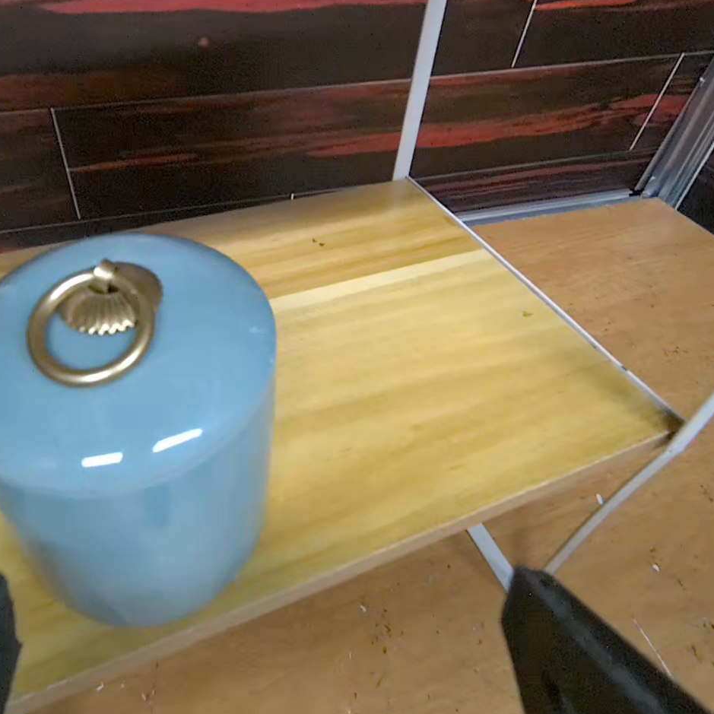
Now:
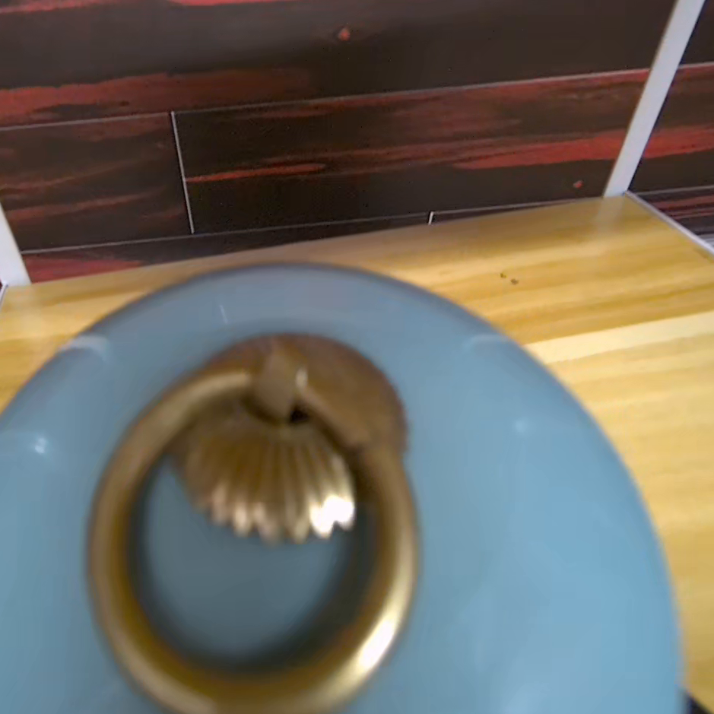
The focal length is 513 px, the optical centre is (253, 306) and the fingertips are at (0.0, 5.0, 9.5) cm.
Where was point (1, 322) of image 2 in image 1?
out of view
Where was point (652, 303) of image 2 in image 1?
[407, 254]
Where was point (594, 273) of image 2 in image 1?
[375, 235]
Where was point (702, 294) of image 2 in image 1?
[440, 247]
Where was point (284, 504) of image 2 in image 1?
[105, 322]
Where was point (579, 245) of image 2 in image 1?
[372, 216]
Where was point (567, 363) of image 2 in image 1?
[348, 296]
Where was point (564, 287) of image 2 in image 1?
[354, 246]
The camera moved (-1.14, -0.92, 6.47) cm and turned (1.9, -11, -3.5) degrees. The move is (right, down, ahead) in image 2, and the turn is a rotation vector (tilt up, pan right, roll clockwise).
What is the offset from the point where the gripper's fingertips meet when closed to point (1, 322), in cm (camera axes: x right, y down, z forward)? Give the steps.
Match in image 1: out of view, so can't triangulate
Depth ≈ 19.9 cm
Right of the camera = (x - centre x) · depth / focal length = (1 - 253) · 19.9 / 513 = -9.8 cm
Down from the camera = (y - centre y) · depth / focal length = (322 - 306) · 19.9 / 513 = 0.6 cm
Offset = (right, down, depth) - fingertips = (-9.8, 0.6, 19.9) - (0.0, 5.0, 9.5) = (-9.8, -4.4, 10.4) cm
If I closed now, would that point be between the fingertips? no
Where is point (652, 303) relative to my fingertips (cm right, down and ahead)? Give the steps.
Match in image 1: (407, 254)
Lens distortion: small
With the camera's turn undone = (407, 254) rotated by (-1.9, 11, 3.5) degrees = (525, 281)
Shift in x = 525 - 652 = -127 px
Pixels from centre = 525 - 253 = 272 px
Depth = (focal length · move right - pixels from centre · move ahead) / shift = (513 · (-1.14) - 272 · 6.47) / (-127) = (-584.82 - 1759.84) / (-127) = -2344.66 / (-127) = 18.5 cm
Right of the camera = (x - centre x) · depth / focal length = (652 - 253) · 18.5 / 513 = 14.4 cm
Down from the camera = (y - centre y) · depth / focal length = (303 - 306) · 18.5 / 513 = -0.1 cm
Offset = (right, down, depth) - fingertips = (14.4, -0.1, 18.5) - (0.0, 5.0, 9.5) = (14.4, -5.1, 9.0) cm
If I closed now, would that point be between the fingertips? no
